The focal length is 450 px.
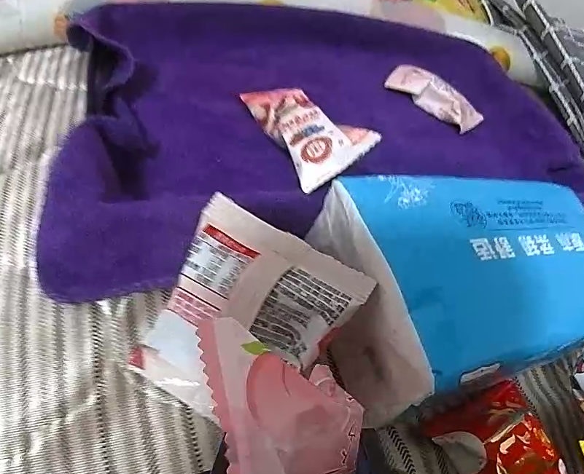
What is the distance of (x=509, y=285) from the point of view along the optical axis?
5.93 inches

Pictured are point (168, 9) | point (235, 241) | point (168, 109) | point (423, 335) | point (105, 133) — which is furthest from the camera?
point (168, 9)

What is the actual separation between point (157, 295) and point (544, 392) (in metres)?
0.196

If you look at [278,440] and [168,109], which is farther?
[168,109]

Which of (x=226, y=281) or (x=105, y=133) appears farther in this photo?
(x=105, y=133)

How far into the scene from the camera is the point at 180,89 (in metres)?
0.269

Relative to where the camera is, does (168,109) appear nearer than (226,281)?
No

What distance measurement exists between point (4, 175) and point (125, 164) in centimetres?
7.5

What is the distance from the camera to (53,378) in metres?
0.148

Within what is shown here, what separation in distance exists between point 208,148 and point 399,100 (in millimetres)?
159

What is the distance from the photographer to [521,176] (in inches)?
12.05

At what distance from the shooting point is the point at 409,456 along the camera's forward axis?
0.158m

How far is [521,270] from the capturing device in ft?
0.517

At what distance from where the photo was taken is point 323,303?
0.146 m

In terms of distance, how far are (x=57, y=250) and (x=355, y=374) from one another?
0.413 ft

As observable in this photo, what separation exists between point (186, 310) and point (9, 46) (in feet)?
0.882

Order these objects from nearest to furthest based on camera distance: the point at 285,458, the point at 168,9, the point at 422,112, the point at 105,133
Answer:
the point at 285,458 → the point at 105,133 → the point at 168,9 → the point at 422,112

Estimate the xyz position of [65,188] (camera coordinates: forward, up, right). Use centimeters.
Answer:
(16.1, 2.3, -8.8)

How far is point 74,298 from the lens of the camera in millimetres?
166

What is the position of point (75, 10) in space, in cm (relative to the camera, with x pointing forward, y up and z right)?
(26.4, 16.9, -15.0)

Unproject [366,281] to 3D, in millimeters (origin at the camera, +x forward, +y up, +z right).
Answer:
(150, -15, 25)

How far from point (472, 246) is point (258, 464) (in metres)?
0.112

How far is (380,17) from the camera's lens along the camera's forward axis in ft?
1.148
